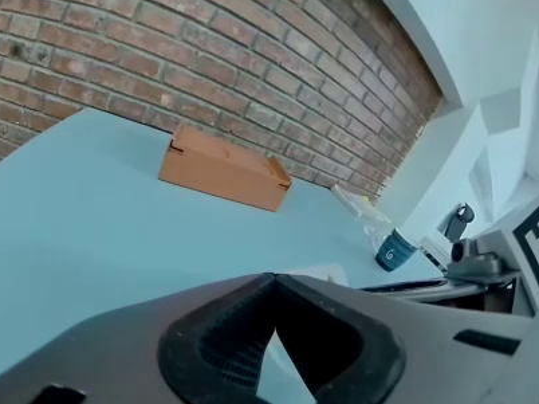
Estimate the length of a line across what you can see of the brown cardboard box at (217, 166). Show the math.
True span ~ 23.1 cm
Edge pixels: (168, 150), (288, 190)
Span in pixels = sqrt((288 - 168)**2 + (190 - 150)**2) = 126 px
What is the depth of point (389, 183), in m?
0.943
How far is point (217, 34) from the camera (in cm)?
42.7
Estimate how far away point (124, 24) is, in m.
0.341
